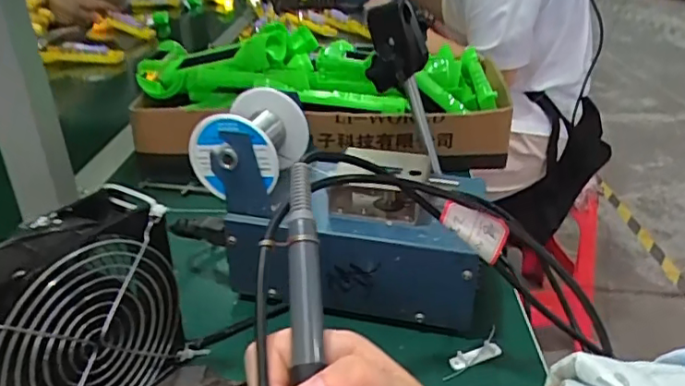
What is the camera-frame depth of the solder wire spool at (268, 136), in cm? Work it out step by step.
Edge pixels: (188, 142), (308, 142)
True span parallel to the image plane ≈ 8.8 cm
Span in the image = 308 − 188 = 120 px
Focal length ≈ 580 px
Distance = focal length × true span / span in the image = 580 × 8.8 / 120 = 42.5 cm
